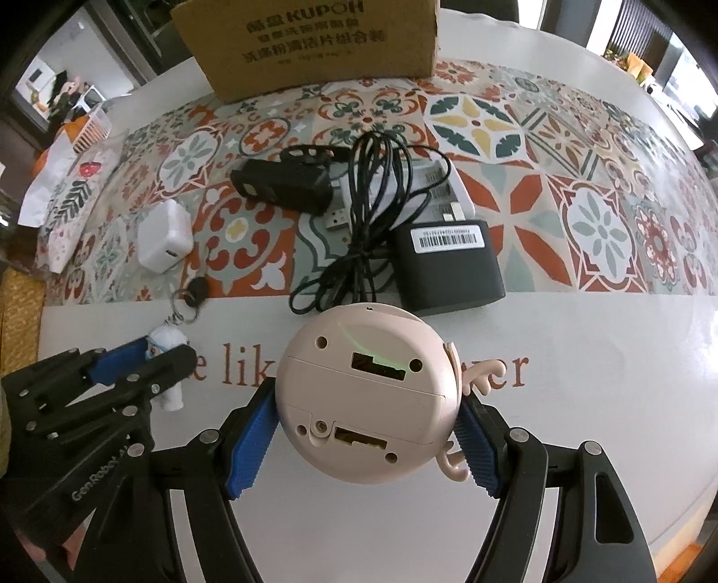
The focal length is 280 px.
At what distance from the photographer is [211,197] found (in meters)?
0.188

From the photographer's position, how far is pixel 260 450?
81 millimetres

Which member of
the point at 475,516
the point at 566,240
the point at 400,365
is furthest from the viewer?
the point at 566,240

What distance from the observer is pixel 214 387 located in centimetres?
15.3

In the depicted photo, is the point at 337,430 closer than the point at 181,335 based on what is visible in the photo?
Yes

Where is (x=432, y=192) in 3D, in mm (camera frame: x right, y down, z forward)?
(43, -73, 158)

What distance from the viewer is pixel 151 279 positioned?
17.9cm

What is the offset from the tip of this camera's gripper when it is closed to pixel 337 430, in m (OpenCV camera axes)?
(-0.010, 0.005, -0.041)

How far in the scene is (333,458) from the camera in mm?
87

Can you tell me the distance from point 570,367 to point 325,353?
14.7 cm

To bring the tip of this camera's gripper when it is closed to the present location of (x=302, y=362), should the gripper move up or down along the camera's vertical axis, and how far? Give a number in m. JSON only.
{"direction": "up", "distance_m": 0.018}

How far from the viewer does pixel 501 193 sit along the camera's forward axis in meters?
0.162

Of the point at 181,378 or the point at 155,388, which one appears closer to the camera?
the point at 155,388

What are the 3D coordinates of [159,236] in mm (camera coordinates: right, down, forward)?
(-144, -51, 153)

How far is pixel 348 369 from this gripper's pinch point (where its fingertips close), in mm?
44

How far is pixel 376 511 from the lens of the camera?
12.7 centimetres

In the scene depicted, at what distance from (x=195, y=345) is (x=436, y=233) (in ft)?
0.536

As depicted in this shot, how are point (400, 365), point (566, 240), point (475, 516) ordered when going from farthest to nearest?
point (566, 240), point (475, 516), point (400, 365)

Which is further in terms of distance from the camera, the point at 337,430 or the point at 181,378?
the point at 181,378

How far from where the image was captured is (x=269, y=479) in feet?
0.451

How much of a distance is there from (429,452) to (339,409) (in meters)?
0.034

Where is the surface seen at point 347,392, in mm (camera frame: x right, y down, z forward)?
(-5, 27, 88)

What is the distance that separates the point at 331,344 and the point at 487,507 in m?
0.138

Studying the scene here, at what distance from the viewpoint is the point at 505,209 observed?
159 mm

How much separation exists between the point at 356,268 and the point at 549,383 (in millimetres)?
131

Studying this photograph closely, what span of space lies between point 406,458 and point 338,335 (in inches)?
1.88

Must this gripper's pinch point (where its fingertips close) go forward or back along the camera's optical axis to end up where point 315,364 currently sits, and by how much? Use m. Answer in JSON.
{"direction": "back", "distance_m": 0.037}
